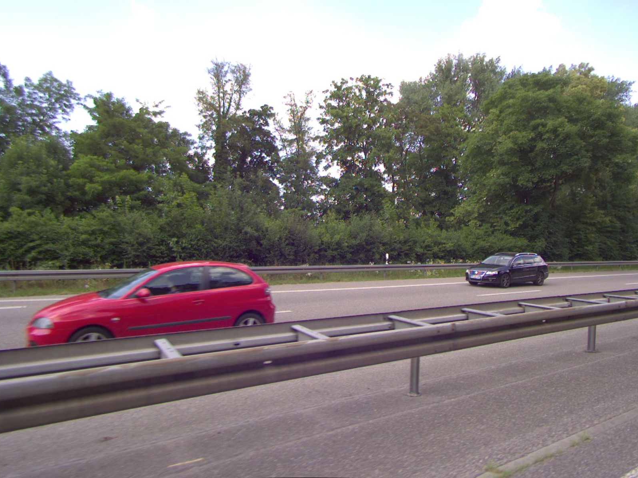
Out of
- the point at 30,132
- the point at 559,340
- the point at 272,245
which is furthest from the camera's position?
the point at 30,132

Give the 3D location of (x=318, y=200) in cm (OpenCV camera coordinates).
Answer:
(-15, -422, 4444)

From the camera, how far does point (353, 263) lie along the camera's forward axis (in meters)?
20.0

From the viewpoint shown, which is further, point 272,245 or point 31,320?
point 272,245

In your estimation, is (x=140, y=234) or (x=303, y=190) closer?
(x=140, y=234)

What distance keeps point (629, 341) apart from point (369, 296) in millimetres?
7320

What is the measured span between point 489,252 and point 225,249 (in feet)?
64.2

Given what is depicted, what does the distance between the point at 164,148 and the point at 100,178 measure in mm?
5895

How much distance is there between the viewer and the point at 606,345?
6.71 meters

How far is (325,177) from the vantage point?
42.7m

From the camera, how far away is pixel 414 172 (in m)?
63.3

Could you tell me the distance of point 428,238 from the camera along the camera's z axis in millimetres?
26100

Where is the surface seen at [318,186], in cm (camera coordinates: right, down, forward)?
(-9, -561, 4347)

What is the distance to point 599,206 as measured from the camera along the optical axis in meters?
38.1

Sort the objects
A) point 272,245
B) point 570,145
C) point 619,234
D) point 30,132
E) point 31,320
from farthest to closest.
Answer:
point 619,234, point 30,132, point 570,145, point 272,245, point 31,320

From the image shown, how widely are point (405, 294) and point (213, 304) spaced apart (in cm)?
872

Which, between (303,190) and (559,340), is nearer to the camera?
(559,340)

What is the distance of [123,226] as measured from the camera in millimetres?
16794

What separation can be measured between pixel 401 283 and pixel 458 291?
3.16 m

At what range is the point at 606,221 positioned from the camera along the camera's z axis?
122 feet

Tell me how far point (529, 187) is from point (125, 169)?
3086 centimetres

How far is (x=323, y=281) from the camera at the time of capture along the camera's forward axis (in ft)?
25.6

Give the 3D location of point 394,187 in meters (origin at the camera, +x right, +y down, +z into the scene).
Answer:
(9.71, -6.33, 50.94)
